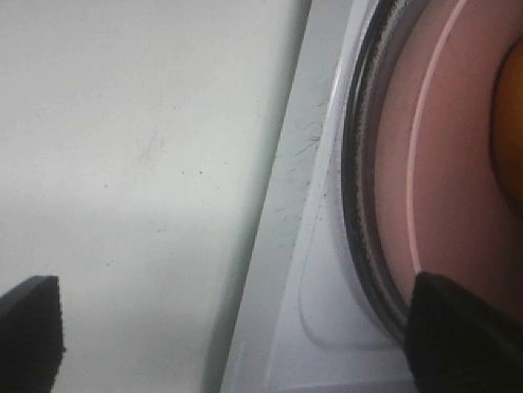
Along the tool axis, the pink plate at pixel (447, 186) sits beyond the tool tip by 5 inches.
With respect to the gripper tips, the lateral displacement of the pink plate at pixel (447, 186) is 4 inches right.
